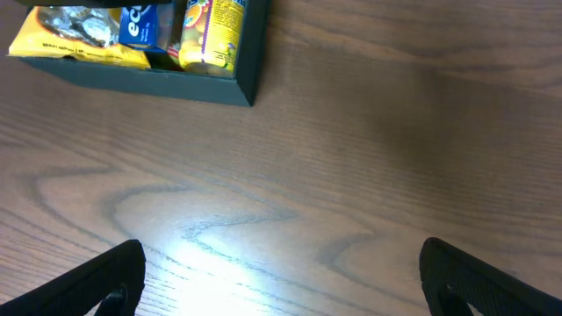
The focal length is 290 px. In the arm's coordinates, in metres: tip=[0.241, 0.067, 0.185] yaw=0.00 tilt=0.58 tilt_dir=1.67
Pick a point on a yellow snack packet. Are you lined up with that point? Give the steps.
Yellow snack packet: at (65, 31)
Spot straight below the gripper: (290, 220)
Error right in the picture ≈ -0.187 m
Error up in the picture ≈ 0.159 m
Picture right, in the arm's axes = (cos(yaw), sin(yaw)) = (cos(0.00), sin(0.00)) = (1.000, 0.000)
Picture up, in the arm's axes = (-sin(yaw), cos(yaw)) = (0.000, 1.000)
Move = error right × picture right + error up × picture up = -0.187 × (1.000, 0.000) + 0.159 × (0.000, 1.000) = (-0.187, 0.159) m
New position = tip + move = (0.241, 0.067) + (-0.187, 0.159) = (0.054, 0.226) m
Distance to move = √((-0.187)² + 0.159²) = 0.245 m
Lined up (within 0.02 m)? 0.245 ≥ 0.02, so no
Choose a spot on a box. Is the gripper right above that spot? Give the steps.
Box: at (233, 90)
Spot straight below the gripper: (290, 220)
Error right in the picture ≈ -0.050 m
Error up in the picture ≈ 0.116 m
Picture right, in the arm's axes = (cos(yaw), sin(yaw)) = (cos(0.00), sin(0.00)) = (1.000, 0.000)
Picture up, in the arm's axes = (-sin(yaw), cos(yaw)) = (0.000, 1.000)
Move = error right × picture right + error up × picture up = -0.050 × (1.000, 0.000) + 0.116 × (0.000, 1.000) = (-0.050, 0.116) m
New position = tip + move = (0.241, 0.067) + (-0.050, 0.116) = (0.191, 0.183) m
Distance to move = √((-0.050)² + 0.116²) = 0.126 m
Lined up (within 0.02 m)? 0.126 ≥ 0.02, so no
